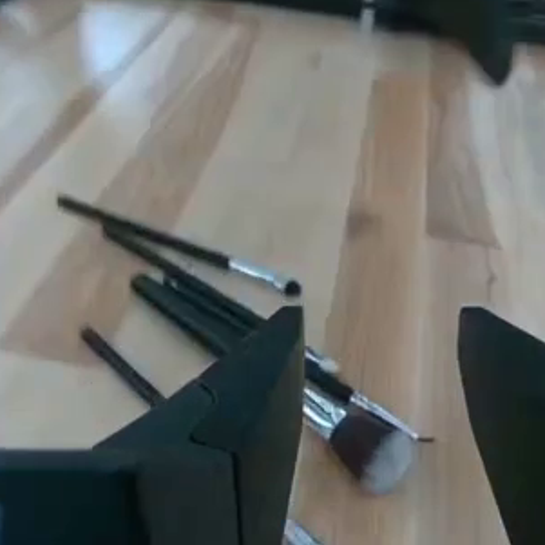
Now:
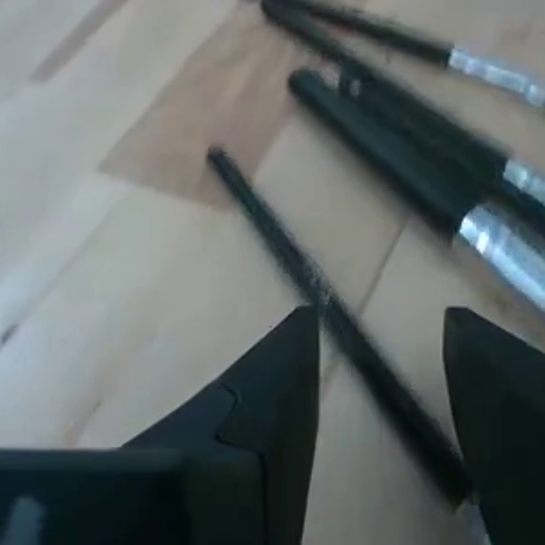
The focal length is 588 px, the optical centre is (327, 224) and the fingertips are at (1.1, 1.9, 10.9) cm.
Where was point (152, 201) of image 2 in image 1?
[44, 367]
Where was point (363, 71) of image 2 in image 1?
[176, 273]
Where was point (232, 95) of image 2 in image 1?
[89, 291]
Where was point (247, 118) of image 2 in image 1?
[102, 307]
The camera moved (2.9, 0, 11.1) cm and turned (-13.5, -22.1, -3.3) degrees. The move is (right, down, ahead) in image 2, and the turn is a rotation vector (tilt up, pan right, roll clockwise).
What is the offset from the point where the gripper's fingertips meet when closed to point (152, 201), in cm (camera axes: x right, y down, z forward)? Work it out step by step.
Match in image 1: (44, 367)
Lens distortion: small
Without the rotation = (44, 367) rotated by (13.5, 22.1, 3.3) degrees = (291, 209)
Disparity in x = 291 - 152 = 139 px
Pixels from centre = 291 - 327 = -36 px
Depth = (focal length × move right - pixels from centre × move ahead) / disparity = (588 × 2.9 - (-36) × 11.1) / 139 = (1705.2 - (-399.6)) / 139 = 2104.8 / 139 = 15.1 cm
Right of the camera = (x - centre x) × depth / focal length = (152 - 327) × 15.1 / 588 = -4.5 cm
Down from the camera = (y - centre y) × depth / focal length = (201 - 224) × 15.1 / 588 = -0.6 cm
Offset = (right, down, depth) - fingertips = (-4.5, -0.6, 15.1) - (1.1, 1.9, 10.9) = (-5.6, -2.5, 4.2) cm
Between the fingers? no
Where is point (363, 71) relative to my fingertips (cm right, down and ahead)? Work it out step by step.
Match in image 1: (176, 273)
Lens distortion: small
Without the rotation = (176, 273) rotated by (13.5, 22.1, 3.3) degrees = (409, 130)
Disparity in y = 130 - 71 = 59 px
Pixels from centre = 130 - 224 = -94 px
Depth = (focal length × move down - pixels from centre × move ahead) / disparity = (588 × 0 - (-94) × 11.1) / 59 = (0 - (-1043.4)) / 59 = 1043.4 / 59 = 17.7 cm
Right of the camera = (x - centre x) × depth / focal length = (363 - 327) × 17.7 / 588 = 1.1 cm
Down from the camera = (y - centre y) × depth / focal length = (71 - 224) × 17.7 / 588 = -4.6 cm
Offset = (right, down, depth) - fingertips = (1.1, -4.6, 17.7) - (1.1, 1.9, 10.9) = (0.0, -6.5, 6.8) cm
Between the fingers? no
